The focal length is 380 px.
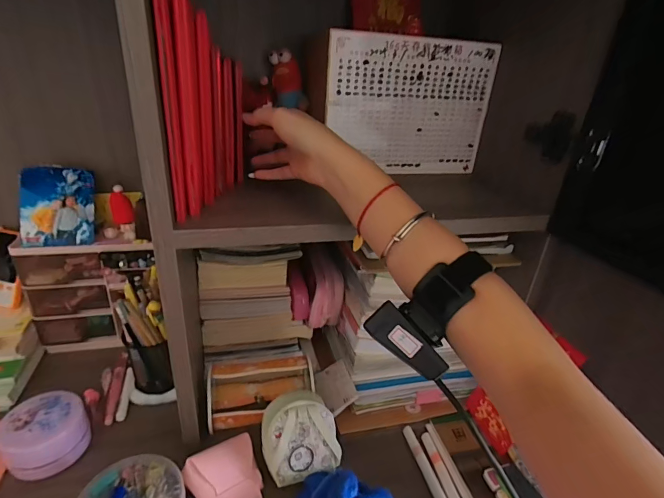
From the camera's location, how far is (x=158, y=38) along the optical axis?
0.297 meters

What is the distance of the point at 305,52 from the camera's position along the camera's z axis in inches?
23.54

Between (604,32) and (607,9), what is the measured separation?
21 millimetres

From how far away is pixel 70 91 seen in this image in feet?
1.808

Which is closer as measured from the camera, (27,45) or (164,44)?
(164,44)

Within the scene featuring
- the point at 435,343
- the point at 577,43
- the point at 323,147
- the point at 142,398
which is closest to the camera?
the point at 435,343

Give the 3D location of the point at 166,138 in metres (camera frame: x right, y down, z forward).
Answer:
(-0.141, -0.094, 0.327)

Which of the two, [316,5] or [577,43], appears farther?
[316,5]

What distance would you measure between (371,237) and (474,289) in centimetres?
9.5

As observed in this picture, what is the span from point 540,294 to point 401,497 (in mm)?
301

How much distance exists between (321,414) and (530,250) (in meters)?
0.326

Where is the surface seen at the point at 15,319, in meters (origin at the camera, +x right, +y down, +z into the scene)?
(-0.475, 0.106, 0.576)

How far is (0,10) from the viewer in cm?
49.4

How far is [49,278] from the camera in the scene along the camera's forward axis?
1.864 feet

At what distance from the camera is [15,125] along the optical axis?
55.5 centimetres

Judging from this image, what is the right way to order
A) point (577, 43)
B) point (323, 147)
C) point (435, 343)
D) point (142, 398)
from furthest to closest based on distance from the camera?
point (142, 398)
point (577, 43)
point (323, 147)
point (435, 343)

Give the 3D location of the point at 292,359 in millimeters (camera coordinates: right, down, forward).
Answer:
(-54, 151, 521)

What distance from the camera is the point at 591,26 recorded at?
15.42 inches

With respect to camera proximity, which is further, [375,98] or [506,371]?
[375,98]

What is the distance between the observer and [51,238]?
21.46 inches

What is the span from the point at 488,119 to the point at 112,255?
1.885ft

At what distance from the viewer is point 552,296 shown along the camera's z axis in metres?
0.466

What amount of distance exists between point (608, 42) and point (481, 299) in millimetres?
301
